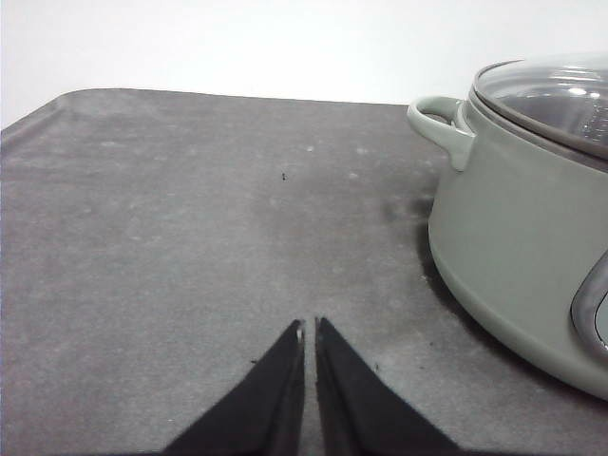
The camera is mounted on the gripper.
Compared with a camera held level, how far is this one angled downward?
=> roughly 33°
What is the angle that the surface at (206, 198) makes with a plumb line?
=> roughly 90°
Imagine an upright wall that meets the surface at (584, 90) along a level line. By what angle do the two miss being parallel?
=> roughly 27°
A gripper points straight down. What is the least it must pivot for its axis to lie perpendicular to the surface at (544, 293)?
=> roughly 89°
